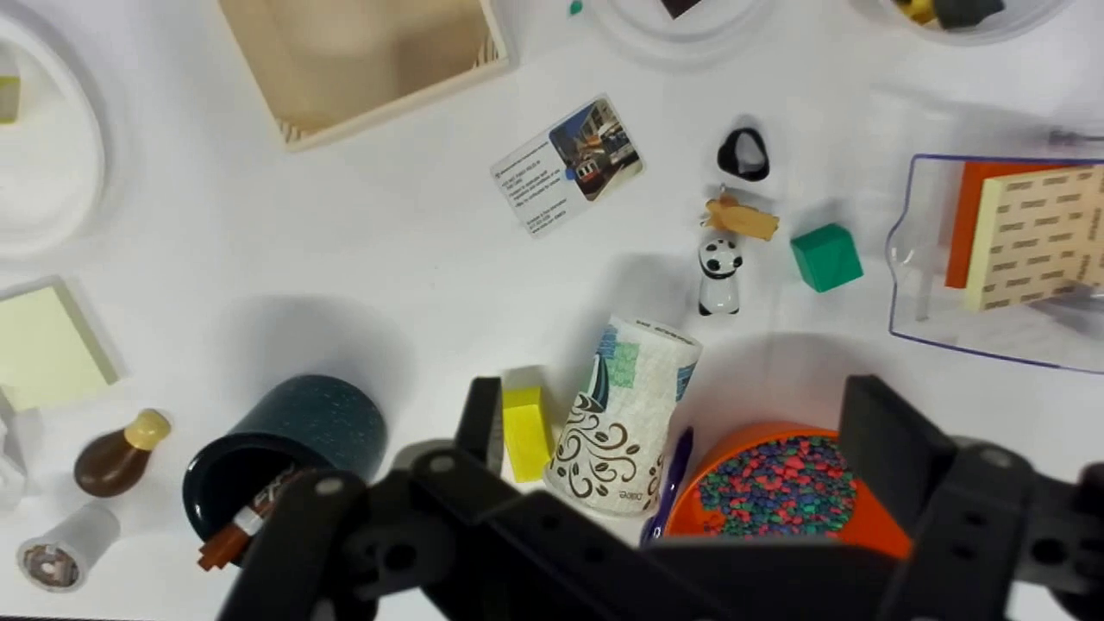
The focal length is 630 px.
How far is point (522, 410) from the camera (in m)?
0.43
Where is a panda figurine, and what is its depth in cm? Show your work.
Pixel: (718, 255)
Opposite edges: (720, 313), (721, 238)
Apparent size = sqrt((721 - 720)**2 + (313 - 238)**2) = 75 px
True size ~ 5.0 cm
Depth = focal length * true size / apparent size = 630 * 5.0 / 75 = 42.0 cm
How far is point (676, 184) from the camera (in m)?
0.40
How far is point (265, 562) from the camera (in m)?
0.09
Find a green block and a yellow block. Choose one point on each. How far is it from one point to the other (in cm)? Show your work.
Green block: at (825, 253), depth ~ 38.9 cm
Yellow block: at (523, 412), depth ~ 43.3 cm
Difference across the image ~ 21.6 cm
Depth difference = 43.3 - 38.9 = 4.4 cm
Distance = sqrt(difference across the image**2 + depth difference**2) = sqrt(21.6**2 + 4.4**2) = 22.0 cm
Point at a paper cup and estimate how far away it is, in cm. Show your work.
Pixel: (604, 471)
Opposite edges: (576, 400), (666, 430)
Apparent size = sqrt((666 - 576)**2 + (430 - 400)**2) = 95 px
True size ~ 5.9 cm
Depth = focal length * true size / apparent size = 630 * 5.9 / 95 = 39.1 cm
